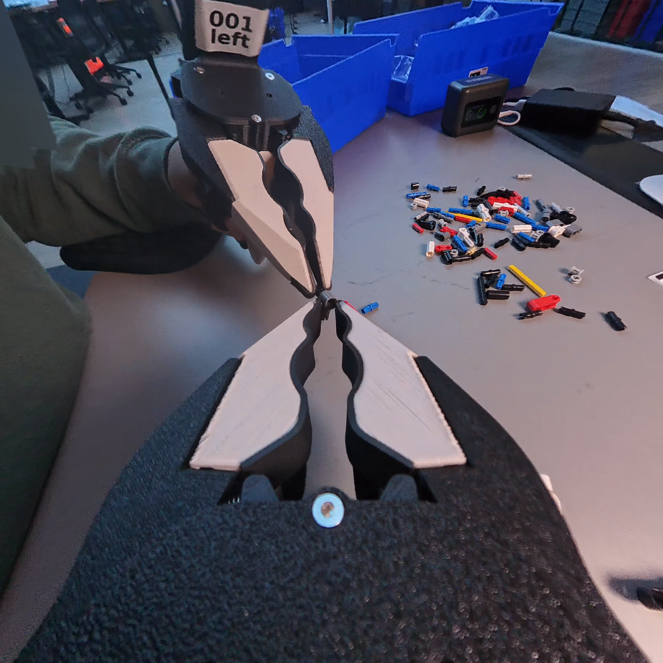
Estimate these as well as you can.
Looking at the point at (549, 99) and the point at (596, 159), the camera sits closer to the point at (596, 159).
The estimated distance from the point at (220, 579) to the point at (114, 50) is 634.7 cm.
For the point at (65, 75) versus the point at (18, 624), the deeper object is the point at (65, 75).
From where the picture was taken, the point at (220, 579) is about 4.3 cm away.
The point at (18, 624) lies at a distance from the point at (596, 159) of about 64.7 cm.
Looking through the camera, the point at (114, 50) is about 392.1 cm away.
